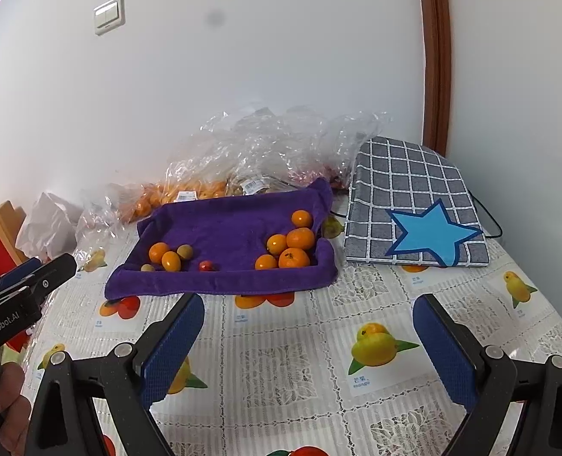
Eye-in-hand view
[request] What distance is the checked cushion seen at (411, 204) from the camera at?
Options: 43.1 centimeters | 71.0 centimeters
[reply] 43.1 centimeters
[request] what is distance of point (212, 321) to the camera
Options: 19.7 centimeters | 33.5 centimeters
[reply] 33.5 centimeters
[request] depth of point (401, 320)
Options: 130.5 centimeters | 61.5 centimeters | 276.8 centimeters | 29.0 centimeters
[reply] 29.0 centimeters
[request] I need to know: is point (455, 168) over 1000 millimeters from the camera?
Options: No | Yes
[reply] No
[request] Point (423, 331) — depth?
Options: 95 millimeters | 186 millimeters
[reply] 95 millimeters
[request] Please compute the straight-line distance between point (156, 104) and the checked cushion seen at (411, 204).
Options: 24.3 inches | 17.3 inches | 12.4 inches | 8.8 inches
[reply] 24.3 inches
